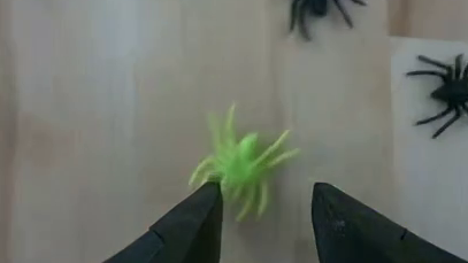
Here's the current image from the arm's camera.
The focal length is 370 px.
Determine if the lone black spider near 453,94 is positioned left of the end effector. no
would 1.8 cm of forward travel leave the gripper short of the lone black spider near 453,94 yes
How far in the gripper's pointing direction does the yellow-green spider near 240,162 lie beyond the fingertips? 0.5 in
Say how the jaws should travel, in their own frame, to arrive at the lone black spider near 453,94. 2.8 in right, then 0.9 in up, then 1.5 in forward
